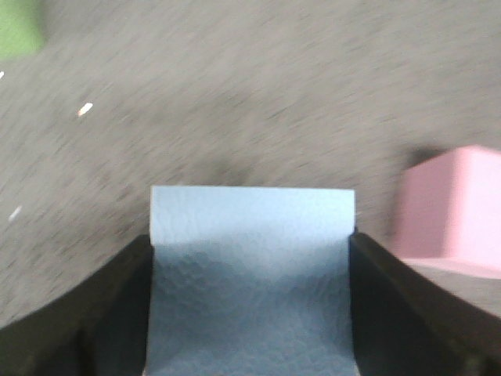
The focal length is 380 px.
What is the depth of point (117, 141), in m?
0.251
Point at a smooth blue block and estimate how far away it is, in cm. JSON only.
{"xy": [251, 293], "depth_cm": 10.6}
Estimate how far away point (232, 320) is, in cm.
10.5
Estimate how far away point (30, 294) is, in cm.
22.5
